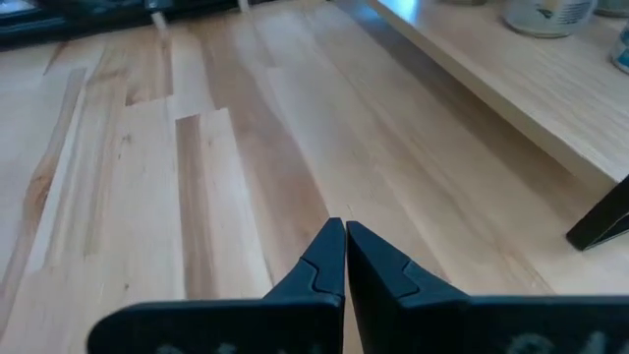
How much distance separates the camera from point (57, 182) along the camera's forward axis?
0.746ft

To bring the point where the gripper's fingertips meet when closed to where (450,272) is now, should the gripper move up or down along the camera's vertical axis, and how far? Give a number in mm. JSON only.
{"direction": "down", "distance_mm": 31}

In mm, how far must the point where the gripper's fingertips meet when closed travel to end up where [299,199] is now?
100

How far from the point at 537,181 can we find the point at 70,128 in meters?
0.36

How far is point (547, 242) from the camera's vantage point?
0.574ft

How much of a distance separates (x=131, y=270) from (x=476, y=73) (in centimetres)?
24.4

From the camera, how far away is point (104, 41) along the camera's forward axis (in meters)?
0.38

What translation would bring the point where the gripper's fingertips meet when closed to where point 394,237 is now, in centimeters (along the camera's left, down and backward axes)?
(-3.2, 1.5, -7.4)

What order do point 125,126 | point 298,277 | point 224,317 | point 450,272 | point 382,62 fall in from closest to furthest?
point 224,317, point 298,277, point 450,272, point 125,126, point 382,62

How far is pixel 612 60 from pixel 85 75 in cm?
45.2

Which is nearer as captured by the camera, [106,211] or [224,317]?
[224,317]

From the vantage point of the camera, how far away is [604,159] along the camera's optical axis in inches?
6.02

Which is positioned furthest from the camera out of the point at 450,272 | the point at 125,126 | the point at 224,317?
the point at 125,126

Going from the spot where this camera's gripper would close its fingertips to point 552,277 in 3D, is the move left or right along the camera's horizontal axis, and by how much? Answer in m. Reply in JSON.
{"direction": "right", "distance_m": 0.108}

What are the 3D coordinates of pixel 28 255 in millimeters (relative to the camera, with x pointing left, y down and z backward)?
(175, 46, -189)

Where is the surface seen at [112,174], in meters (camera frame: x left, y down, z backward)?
(0.151, -0.003, -0.230)

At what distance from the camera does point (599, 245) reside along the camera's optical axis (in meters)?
0.17

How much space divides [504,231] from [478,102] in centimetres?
12.4

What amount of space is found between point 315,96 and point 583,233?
208 mm

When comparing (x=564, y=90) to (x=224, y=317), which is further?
(x=564, y=90)

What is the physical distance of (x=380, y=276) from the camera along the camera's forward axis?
6.6cm

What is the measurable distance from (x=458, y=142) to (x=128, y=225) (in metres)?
0.23

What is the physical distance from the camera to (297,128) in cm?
25.2

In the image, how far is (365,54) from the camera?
1.059ft

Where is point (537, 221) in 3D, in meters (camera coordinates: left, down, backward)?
(-0.125, 0.025, -0.184)

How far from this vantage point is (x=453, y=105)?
26.0cm

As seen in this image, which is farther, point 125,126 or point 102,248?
point 125,126
